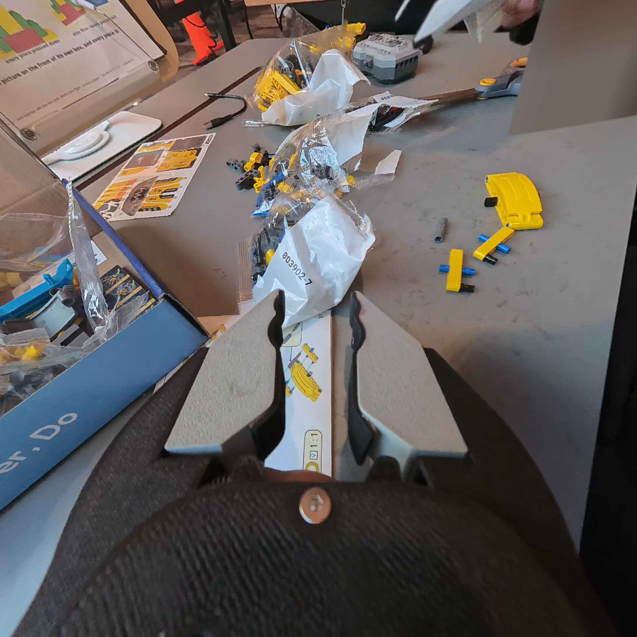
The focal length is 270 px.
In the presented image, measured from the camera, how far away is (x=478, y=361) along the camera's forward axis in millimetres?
168

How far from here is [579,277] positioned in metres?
0.188

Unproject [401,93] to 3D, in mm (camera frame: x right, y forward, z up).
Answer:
(117, 377, 317)

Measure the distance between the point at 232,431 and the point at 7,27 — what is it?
519mm

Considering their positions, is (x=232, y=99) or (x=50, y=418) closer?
(x=50, y=418)

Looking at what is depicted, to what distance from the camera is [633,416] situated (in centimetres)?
22.0

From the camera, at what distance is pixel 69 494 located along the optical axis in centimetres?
16.3

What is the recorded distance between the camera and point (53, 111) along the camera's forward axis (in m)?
0.305

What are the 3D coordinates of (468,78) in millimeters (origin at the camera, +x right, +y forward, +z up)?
(207, 367, 329)

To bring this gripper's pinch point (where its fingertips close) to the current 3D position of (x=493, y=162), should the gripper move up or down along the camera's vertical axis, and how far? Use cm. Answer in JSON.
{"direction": "up", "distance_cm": 14.1}

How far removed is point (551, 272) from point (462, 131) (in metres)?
0.212

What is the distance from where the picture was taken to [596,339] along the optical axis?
0.538 feet

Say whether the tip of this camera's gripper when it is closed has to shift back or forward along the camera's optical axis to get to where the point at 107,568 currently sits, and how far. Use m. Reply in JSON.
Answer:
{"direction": "back", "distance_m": 0.110}

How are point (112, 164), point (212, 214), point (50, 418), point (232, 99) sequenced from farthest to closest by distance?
point (232, 99)
point (112, 164)
point (212, 214)
point (50, 418)

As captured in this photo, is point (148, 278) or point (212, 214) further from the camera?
point (212, 214)

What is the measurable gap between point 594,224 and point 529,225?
0.161 feet

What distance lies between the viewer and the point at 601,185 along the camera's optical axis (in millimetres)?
228

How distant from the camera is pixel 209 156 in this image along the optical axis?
1.206 ft

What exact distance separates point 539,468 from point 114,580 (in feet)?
0.577

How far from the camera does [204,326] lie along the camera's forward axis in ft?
0.702

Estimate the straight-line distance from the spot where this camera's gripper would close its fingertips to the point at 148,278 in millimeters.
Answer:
107

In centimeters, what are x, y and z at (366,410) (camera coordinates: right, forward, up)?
(1.3, 7.2, -2.5)

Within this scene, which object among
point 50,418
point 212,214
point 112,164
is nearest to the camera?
point 50,418

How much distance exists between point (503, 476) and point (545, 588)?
0.018m

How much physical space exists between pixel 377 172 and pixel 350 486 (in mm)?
291

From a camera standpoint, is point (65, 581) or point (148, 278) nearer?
point (65, 581)

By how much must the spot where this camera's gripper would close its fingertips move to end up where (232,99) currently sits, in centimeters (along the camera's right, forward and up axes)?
(-15.0, 31.2, 36.5)
